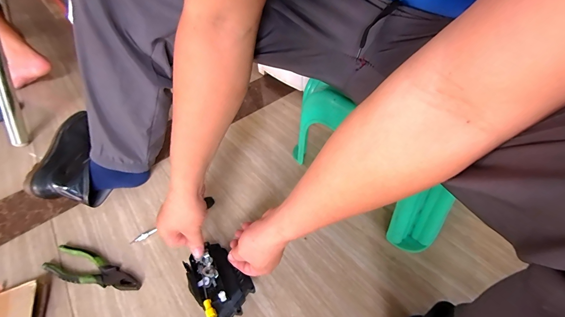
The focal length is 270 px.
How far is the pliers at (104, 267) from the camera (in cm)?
50.3
